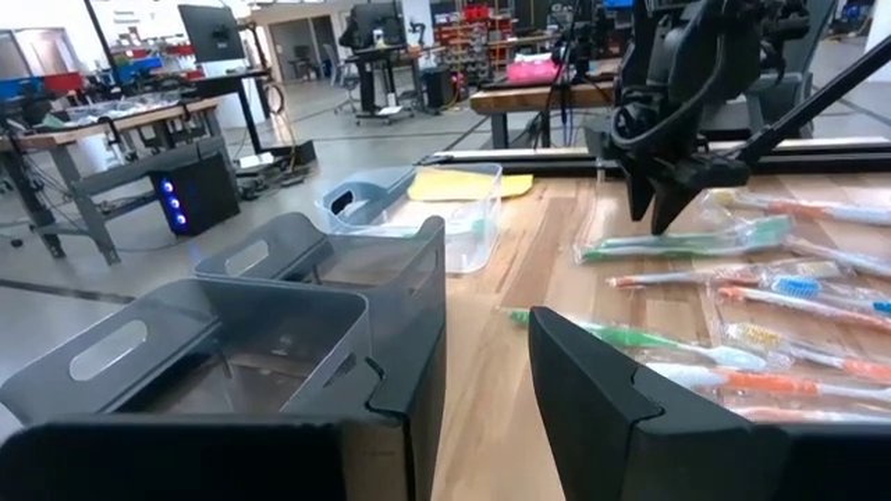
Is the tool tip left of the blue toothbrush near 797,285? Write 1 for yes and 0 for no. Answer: 1
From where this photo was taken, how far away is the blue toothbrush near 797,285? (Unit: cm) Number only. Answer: 38.9
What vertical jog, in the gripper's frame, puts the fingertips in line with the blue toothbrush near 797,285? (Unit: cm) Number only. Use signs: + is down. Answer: 10.3
